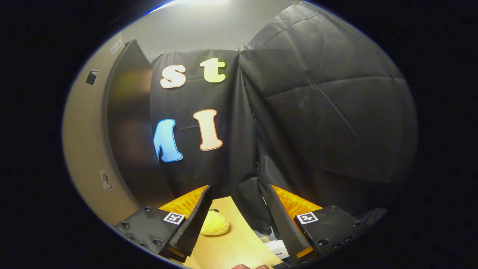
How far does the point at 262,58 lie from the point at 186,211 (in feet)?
2.59

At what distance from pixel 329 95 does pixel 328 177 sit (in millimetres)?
329

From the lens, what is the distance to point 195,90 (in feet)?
2.45

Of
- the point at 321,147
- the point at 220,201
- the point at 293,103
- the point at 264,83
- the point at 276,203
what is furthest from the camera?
the point at 220,201

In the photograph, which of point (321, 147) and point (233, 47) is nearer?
point (321, 147)

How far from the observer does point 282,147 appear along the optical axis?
1.998 ft

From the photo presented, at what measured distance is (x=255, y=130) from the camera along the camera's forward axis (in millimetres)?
841

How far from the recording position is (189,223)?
0.06 meters

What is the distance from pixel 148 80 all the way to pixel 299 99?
66.0 cm

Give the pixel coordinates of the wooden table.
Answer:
[239, 246]

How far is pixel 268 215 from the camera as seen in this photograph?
0.83 m

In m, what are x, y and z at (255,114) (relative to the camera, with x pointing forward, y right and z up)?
(0.796, 0.111, 0.178)

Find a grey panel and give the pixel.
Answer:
(126, 127)

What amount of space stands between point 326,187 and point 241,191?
0.71 meters

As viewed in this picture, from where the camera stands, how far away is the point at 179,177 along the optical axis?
27.75 inches

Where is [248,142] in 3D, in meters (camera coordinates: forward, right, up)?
(0.857, 0.071, -0.039)

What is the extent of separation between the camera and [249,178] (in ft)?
2.89

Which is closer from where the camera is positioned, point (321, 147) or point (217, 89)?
point (321, 147)

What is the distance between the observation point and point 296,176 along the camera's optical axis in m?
0.53
